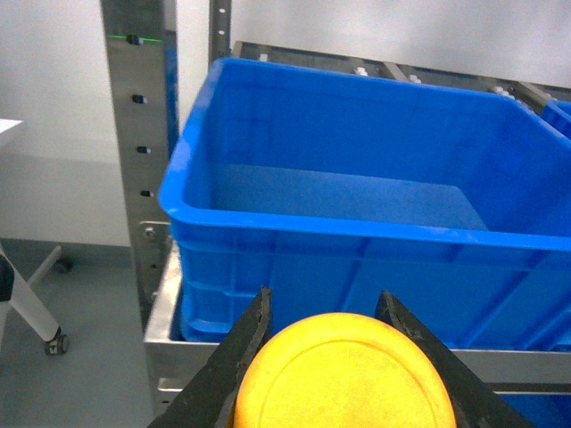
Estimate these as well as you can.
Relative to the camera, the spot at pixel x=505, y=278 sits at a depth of 27.6 centimetres.
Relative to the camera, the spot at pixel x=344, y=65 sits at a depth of 104.2 centimetres.
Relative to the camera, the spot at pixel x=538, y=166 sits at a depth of 47.2 centimetres.
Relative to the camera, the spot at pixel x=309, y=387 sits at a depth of 6.3 centimetres.
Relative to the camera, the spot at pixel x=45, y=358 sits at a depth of 106.3 centimetres.
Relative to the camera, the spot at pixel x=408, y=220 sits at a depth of 52.0 centimetres.
